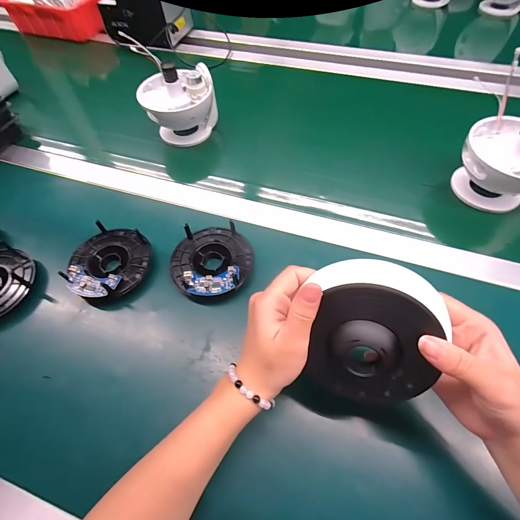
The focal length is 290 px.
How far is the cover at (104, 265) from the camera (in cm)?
36.6
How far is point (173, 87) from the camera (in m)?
0.437
